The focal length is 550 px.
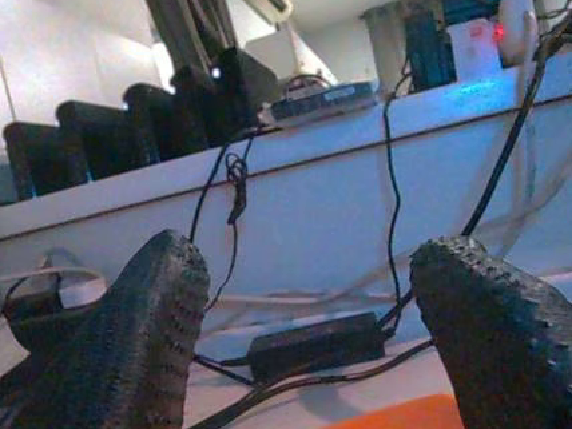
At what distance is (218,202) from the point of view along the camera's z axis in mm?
573

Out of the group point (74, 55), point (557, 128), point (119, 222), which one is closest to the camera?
point (557, 128)

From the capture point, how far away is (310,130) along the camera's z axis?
524 mm

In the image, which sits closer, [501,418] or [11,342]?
[501,418]

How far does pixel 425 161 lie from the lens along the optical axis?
517mm

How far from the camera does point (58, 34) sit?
3.089 feet

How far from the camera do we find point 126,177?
1.915 feet

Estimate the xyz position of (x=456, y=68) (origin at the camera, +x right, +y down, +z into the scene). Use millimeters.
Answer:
(171, -146, 548)

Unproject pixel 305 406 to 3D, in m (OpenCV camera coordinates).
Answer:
(0.016, 0.157, 0.437)

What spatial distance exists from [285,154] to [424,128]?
0.14 meters

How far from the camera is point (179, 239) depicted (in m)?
0.10

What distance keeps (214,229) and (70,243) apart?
0.639 feet

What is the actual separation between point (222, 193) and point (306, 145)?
0.348 feet

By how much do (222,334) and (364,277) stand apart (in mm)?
168

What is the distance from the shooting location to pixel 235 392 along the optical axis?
19.40 inches

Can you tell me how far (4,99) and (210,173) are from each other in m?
0.43

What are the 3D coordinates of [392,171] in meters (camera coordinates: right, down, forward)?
(0.100, -0.040, 0.513)

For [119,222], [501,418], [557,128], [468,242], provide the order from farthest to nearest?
[119,222] > [557,128] > [468,242] > [501,418]

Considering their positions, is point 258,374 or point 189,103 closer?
point 258,374

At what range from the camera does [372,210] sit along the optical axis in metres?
0.54

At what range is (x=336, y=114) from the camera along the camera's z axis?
505mm

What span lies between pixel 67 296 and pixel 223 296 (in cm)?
16.1

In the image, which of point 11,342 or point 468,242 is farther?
point 11,342
